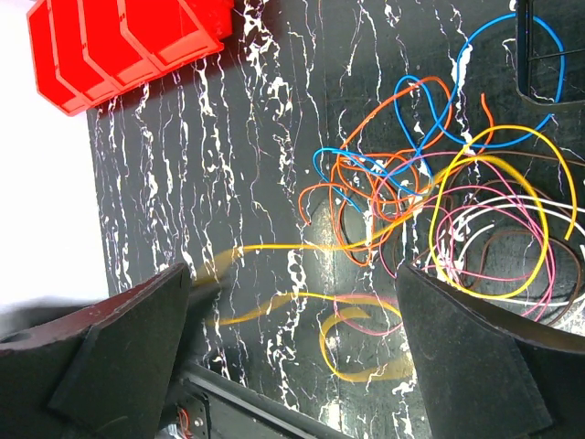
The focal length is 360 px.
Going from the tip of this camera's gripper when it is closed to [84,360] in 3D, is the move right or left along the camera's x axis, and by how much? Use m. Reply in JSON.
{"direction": "left", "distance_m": 0.043}

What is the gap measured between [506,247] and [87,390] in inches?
11.00

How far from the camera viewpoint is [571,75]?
0.230 m

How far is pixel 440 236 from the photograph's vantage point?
0.298 metres

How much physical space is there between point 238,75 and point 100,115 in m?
0.402

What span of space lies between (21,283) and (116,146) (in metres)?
0.336

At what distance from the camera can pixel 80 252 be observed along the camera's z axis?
0.774m

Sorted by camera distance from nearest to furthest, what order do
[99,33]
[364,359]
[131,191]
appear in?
[364,359] < [99,33] < [131,191]

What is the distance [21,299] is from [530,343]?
0.870m

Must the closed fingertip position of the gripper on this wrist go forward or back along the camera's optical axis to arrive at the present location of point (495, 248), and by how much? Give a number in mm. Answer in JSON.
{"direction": "forward", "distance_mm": 123}

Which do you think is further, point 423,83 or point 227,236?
point 227,236

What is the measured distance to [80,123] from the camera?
2.432ft

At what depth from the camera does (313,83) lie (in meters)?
0.361

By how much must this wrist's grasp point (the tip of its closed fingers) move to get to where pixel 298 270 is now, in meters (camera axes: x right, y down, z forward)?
(0.004, 0.033, 0.255)

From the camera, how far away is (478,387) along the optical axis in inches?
3.26

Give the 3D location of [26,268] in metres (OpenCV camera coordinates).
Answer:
(-0.537, 0.089, 0.703)

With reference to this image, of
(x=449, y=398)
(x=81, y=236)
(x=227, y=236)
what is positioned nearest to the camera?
(x=449, y=398)

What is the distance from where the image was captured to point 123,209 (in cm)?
66.8

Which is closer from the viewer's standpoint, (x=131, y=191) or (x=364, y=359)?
(x=364, y=359)

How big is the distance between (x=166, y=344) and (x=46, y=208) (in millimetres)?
766

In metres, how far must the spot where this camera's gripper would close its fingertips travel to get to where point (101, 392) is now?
0.082

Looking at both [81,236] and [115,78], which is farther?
[81,236]

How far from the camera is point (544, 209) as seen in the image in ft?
0.808

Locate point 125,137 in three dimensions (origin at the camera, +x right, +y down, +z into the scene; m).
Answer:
(-0.301, -0.151, 0.628)

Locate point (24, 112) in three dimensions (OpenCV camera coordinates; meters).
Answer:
(-0.534, -0.219, 0.695)

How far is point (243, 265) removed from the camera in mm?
466
